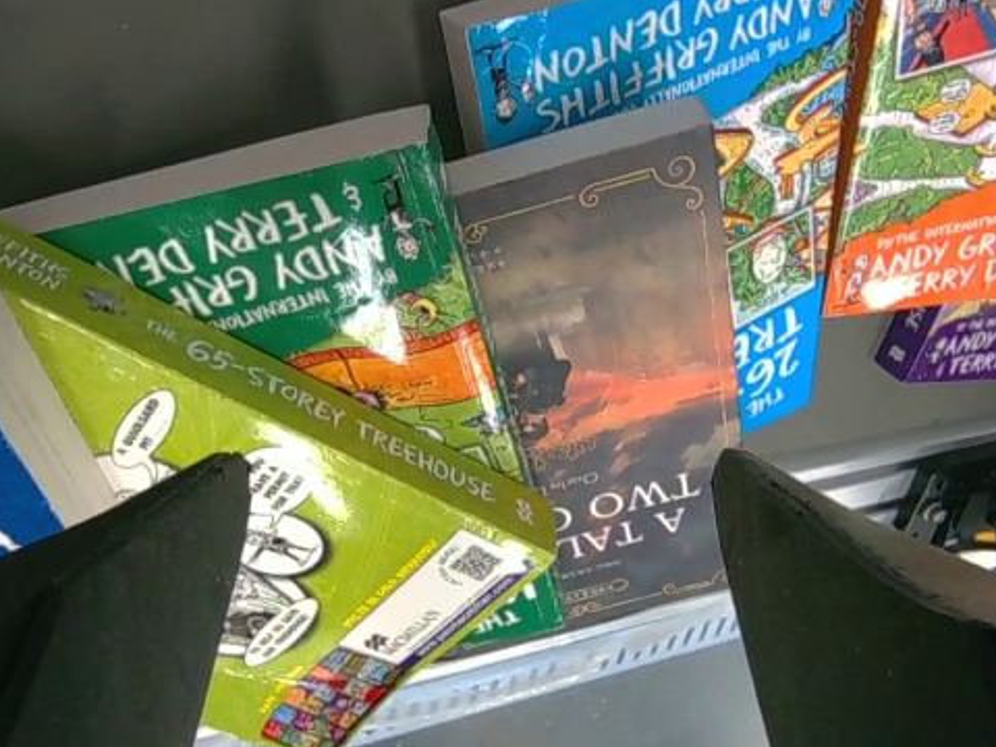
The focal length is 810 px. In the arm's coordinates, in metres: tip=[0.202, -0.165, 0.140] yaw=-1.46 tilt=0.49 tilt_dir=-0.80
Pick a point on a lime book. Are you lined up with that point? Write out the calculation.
Lime book: pixel (339, 515)
Where the gripper would land: (373, 304)
Error right in the picture ≈ -0.017 m
Error up in the picture ≈ -0.056 m
Picture right, in the arm's axes = (cos(yaw), sin(yaw)) = (cos(-1.46), sin(-1.46)) = (0.111, -0.994)
Picture up, in the arm's axes = (-sin(yaw), cos(yaw)) = (0.994, 0.111)
Move = error right × picture right + error up × picture up = -0.017 × (0.111, -0.994) + (-0.056) × (0.994, 0.111) = (-0.058, 0.011) m
Target = tip + move = (0.202, -0.165) + (-0.058, 0.011) = (0.144, -0.154) m
Length of the move = √((-0.058)² + 0.011²) = 0.059 m
Lined up (within 0.02 m)? 0.059 ≥ 0.02, so no
